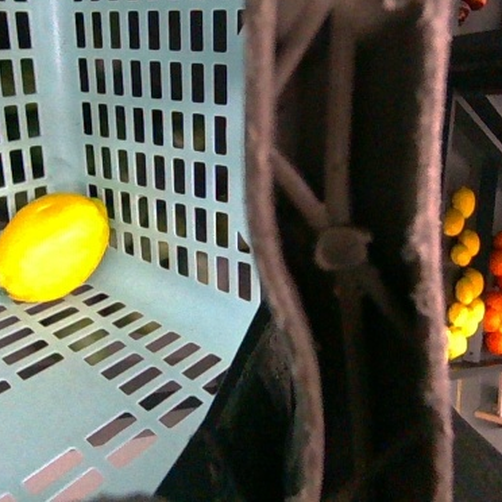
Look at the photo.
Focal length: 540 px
The yellow lemon width? Measure in cm. Use a full sentence.
Width-wise, the yellow lemon comes in at 7.2cm.
